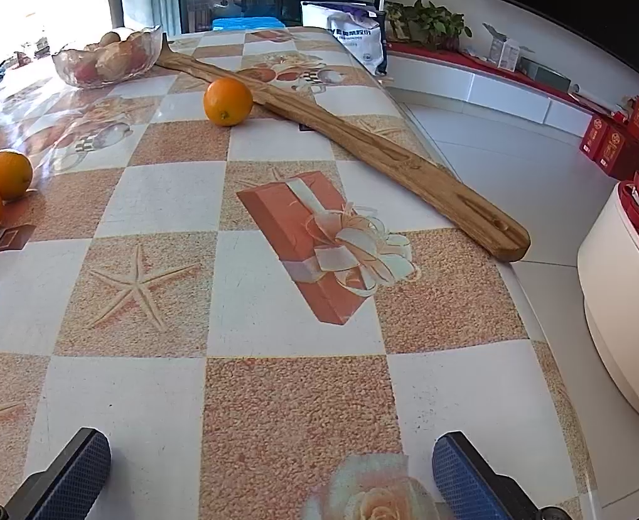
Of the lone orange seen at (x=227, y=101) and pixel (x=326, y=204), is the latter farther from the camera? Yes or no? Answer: No
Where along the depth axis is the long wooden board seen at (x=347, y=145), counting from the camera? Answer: About 22.8 centimetres
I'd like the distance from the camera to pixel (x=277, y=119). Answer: About 26.9 centimetres
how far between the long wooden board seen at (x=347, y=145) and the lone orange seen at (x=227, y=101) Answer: About 8.5 centimetres
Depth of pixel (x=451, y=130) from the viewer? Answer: About 172.2 centimetres
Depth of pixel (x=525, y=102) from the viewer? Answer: About 189.9 centimetres
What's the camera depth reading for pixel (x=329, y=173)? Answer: About 21.7 centimetres
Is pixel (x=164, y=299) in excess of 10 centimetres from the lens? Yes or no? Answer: Yes
